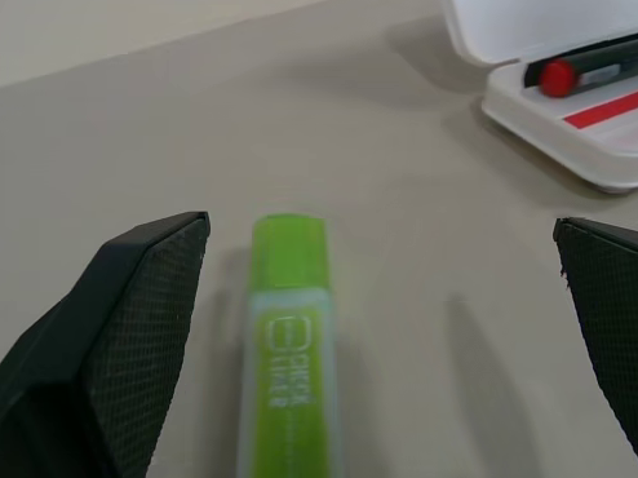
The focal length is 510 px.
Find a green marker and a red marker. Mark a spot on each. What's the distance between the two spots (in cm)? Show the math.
Green marker: at (288, 442), depth ≈ 11.7 cm
Red marker: at (572, 74), depth ≈ 24.0 cm
Gap across the image ≈ 16.8 cm
Depth gap = 24.0 - 11.7 = 12.3 cm
Total distance = √(gap across the image² + depth gap²) = √(16.8² + 12.3²) = 20.8 cm
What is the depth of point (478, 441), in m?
0.129
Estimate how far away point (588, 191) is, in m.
0.204
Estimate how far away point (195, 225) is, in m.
0.097
